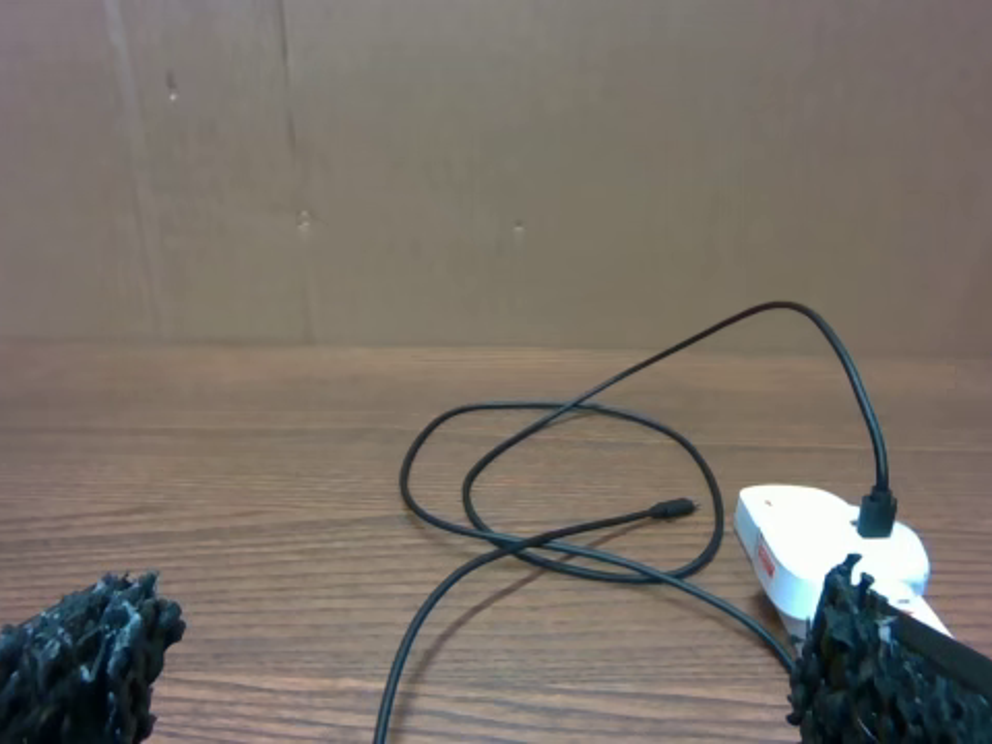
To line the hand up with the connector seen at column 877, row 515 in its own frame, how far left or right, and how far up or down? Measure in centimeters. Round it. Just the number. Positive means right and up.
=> (17, -11)
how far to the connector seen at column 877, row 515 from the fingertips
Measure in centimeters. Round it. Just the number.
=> 27
